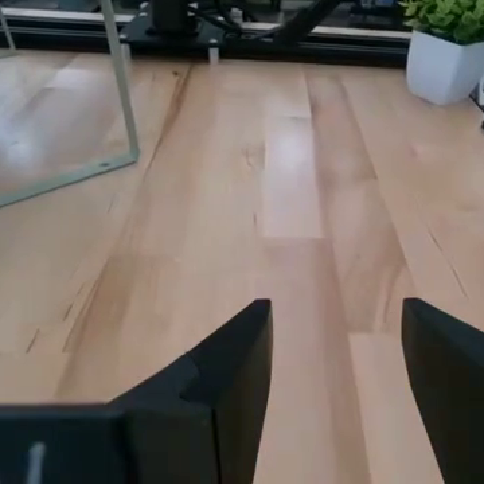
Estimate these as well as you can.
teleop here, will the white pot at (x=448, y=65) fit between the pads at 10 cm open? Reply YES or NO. YES
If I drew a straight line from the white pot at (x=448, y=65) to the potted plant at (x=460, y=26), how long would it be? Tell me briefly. Around 3.8 cm, point to point.
